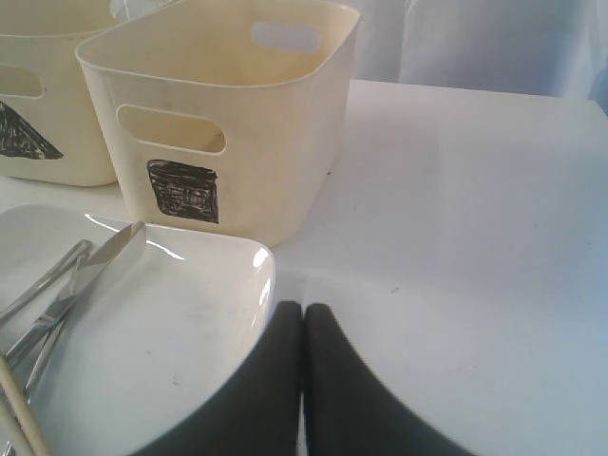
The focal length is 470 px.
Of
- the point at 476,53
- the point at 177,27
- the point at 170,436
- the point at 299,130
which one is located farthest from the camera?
the point at 476,53

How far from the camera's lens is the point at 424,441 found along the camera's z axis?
63 millimetres

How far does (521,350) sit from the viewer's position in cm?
31.1

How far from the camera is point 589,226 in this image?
1.380ft

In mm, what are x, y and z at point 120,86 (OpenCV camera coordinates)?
(-118, -78, 306)

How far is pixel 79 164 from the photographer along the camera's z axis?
0.44 m

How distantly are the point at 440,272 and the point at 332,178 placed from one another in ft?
0.53

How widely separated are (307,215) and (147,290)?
0.511 ft

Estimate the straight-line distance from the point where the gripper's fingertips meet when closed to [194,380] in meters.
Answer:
0.19

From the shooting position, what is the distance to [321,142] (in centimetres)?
40.5

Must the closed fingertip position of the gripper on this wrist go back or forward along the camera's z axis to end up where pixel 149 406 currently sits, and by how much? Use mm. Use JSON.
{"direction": "forward", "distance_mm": 153}

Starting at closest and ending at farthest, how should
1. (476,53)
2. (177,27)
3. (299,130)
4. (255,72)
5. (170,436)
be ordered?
1. (170,436)
2. (299,130)
3. (177,27)
4. (255,72)
5. (476,53)

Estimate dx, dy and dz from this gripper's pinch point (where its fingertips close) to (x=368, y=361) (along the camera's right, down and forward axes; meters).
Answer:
(0.042, 0.068, 0.183)

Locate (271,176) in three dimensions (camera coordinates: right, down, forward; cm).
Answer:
(-2.3, -2.2, 34.0)

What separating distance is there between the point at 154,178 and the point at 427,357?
0.765 feet

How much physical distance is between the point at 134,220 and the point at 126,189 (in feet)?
0.11

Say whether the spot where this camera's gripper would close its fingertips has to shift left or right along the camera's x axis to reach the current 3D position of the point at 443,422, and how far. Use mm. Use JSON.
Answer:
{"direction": "right", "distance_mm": 81}

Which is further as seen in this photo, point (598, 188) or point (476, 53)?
point (476, 53)

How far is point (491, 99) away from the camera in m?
0.66

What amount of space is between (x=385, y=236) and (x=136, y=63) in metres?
0.25

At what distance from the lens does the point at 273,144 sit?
0.32 metres

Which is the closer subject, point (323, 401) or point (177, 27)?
point (323, 401)

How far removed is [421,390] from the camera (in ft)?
0.94

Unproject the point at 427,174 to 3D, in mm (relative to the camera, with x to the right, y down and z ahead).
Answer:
(132, -35, 495)

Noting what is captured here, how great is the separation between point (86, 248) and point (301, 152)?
18.0 centimetres

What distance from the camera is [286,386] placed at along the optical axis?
0.257ft
